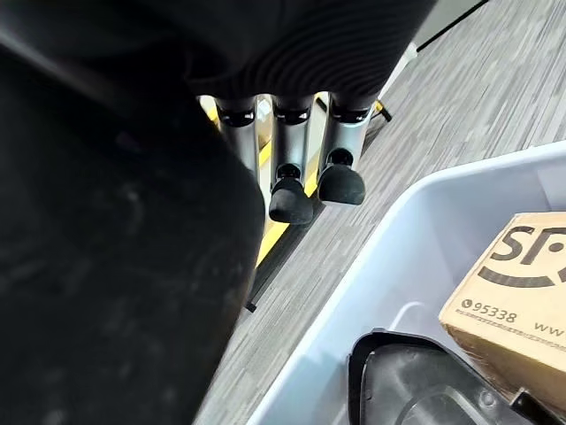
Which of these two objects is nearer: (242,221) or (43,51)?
(43,51)

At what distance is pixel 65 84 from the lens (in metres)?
0.044

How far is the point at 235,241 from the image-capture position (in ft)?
0.197

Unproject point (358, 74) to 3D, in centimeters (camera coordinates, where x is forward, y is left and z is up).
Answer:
(7.8, -2.5, 4.2)

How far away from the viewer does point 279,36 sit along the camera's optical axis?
0.191 feet

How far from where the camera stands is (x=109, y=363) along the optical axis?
4.1cm

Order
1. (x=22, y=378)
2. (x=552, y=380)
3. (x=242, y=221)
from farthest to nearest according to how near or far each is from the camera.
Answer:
(x=552, y=380), (x=242, y=221), (x=22, y=378)

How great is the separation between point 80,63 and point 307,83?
0.055 meters

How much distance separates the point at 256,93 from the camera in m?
0.081

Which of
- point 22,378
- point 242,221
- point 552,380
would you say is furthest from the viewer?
point 552,380

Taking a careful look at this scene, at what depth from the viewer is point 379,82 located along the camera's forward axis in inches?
3.33

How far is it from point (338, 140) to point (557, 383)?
189 millimetres

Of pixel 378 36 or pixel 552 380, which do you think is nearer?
pixel 378 36

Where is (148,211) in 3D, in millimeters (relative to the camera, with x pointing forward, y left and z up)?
(50, 22, 3)

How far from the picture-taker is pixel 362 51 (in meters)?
0.068

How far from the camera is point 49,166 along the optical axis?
0.044 metres

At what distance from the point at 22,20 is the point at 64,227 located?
1.18 inches

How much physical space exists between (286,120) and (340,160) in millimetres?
32

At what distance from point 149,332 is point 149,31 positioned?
0.048 m

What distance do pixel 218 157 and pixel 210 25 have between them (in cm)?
2.3

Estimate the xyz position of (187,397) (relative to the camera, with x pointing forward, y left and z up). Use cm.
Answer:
(4.7, 1.4, -2.9)

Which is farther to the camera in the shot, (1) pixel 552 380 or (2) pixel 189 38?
(1) pixel 552 380

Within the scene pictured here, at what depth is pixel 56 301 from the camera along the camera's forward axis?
0.041m
